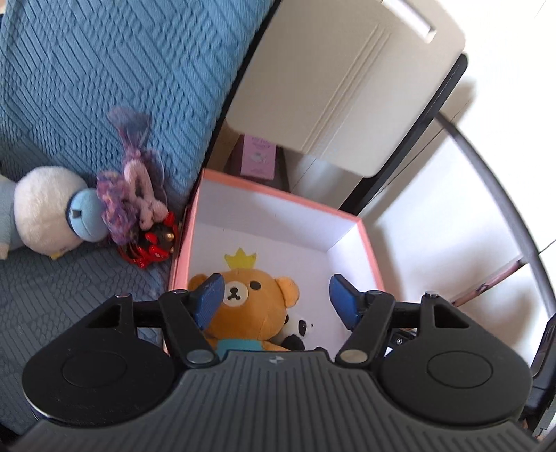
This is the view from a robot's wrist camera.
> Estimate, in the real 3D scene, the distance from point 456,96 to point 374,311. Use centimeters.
63.4 centimeters.
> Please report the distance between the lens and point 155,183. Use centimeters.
32.4 centimeters.
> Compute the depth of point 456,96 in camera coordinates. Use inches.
18.5 inches.
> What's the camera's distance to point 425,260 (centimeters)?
44.8 centimeters.
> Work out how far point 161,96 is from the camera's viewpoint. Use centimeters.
24.8 centimeters.
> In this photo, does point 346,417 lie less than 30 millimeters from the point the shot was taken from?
No.
